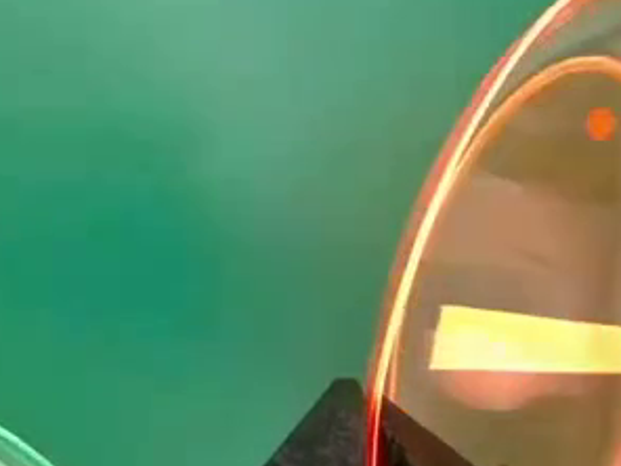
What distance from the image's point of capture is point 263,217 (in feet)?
0.527

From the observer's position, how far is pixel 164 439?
0.520 feet

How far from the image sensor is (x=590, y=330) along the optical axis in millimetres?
166

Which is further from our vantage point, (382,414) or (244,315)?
(244,315)

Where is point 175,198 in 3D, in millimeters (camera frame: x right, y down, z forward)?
(-31, -8, 155)

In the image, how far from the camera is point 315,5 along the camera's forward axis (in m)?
0.159

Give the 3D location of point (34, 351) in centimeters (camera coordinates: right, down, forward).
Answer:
(-6.2, 2.7, 14.9)

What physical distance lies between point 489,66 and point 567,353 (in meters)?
0.072

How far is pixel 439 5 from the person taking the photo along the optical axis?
16.7 centimetres

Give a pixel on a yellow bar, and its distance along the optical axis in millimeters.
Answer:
[538, 343], 159 millimeters

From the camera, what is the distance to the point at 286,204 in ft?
0.531

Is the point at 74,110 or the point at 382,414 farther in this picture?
the point at 74,110

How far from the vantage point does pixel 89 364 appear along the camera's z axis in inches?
6.00

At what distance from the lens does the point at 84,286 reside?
15.1 cm

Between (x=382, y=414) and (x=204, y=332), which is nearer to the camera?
(x=382, y=414)

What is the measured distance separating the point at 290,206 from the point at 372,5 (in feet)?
0.166

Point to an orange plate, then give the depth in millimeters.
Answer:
(571, 305), 166 millimeters

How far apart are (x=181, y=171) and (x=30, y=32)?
0.138 ft

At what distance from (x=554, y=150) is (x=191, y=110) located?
8.5 cm
